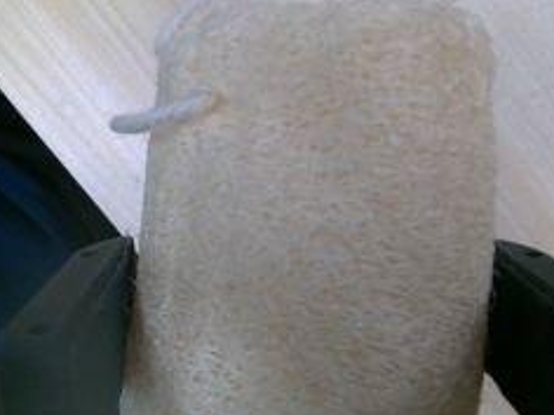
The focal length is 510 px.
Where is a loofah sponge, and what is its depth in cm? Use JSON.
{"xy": [301, 397], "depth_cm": 6.2}
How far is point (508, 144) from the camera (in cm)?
16.8
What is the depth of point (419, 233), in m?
0.060
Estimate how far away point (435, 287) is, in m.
0.062
